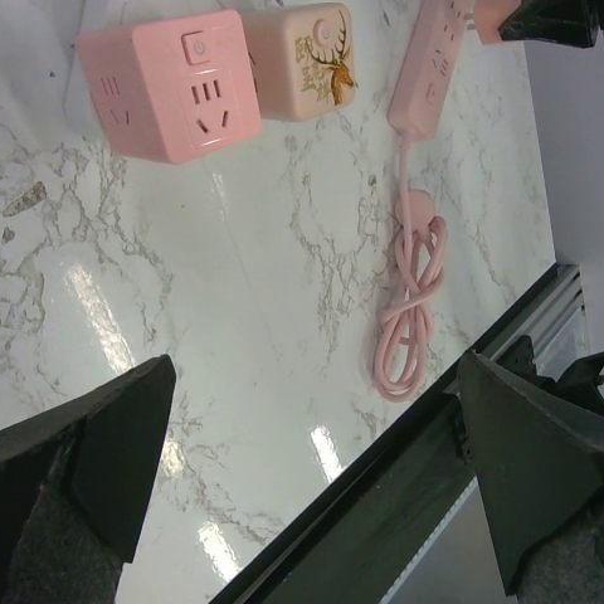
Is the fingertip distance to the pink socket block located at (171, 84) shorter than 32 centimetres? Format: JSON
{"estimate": true}
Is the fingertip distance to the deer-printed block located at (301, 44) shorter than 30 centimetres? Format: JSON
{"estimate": true}
